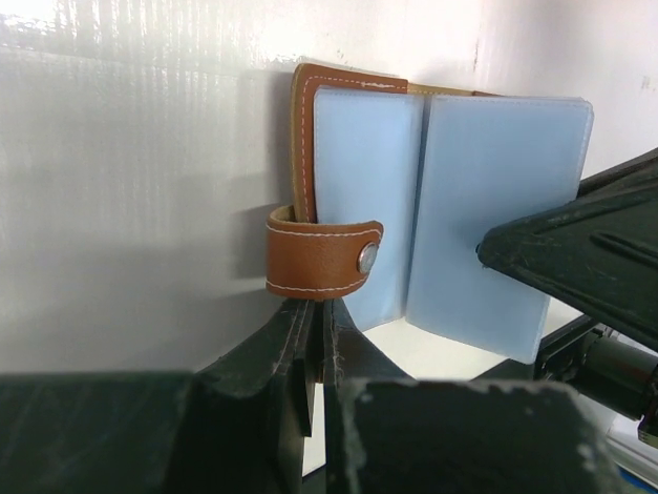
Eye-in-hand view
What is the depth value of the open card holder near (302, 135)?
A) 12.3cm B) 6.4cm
A
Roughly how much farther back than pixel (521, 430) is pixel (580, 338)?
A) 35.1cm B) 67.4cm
A
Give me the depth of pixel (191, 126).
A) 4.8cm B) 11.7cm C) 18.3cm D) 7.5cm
B
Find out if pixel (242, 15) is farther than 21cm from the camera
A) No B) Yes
A
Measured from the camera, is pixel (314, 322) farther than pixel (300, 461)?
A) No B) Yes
B
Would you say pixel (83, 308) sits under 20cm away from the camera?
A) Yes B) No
A
